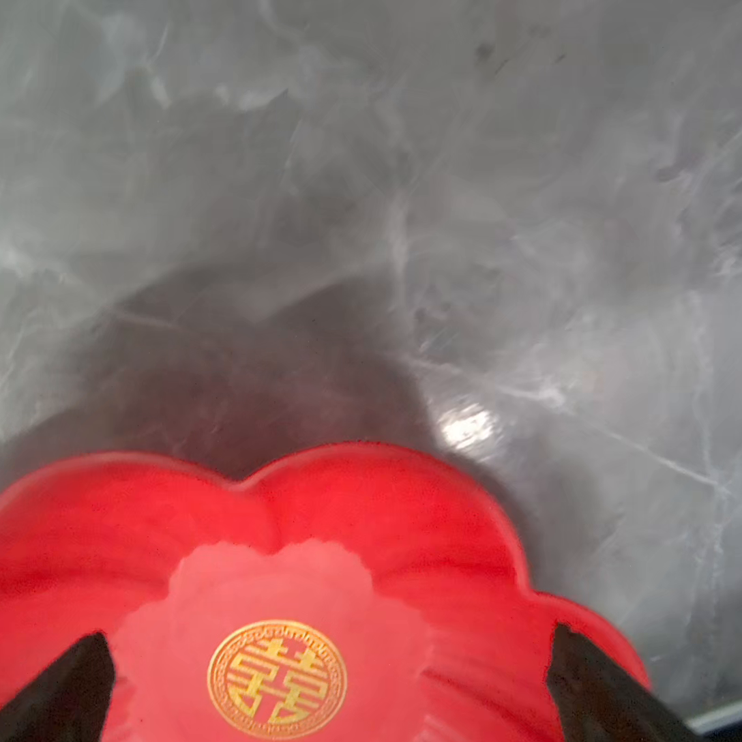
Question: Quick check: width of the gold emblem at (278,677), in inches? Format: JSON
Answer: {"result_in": 2.3}

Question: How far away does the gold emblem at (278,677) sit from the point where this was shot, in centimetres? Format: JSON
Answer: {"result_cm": 19.4}

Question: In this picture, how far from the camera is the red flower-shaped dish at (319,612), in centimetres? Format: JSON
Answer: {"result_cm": 18.5}

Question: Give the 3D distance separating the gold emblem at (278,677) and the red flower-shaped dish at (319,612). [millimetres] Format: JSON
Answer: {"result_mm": 36}

